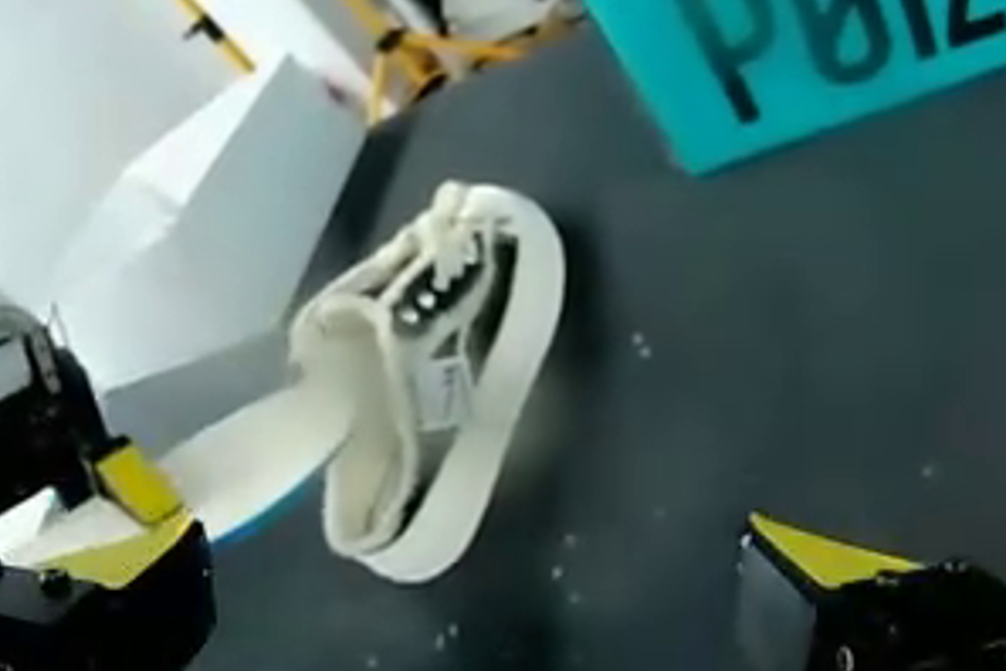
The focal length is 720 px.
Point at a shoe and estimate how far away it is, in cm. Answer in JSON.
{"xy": [431, 333], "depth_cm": 37.4}
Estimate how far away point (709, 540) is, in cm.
28.6
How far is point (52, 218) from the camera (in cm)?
162.8
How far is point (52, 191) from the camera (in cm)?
164.0
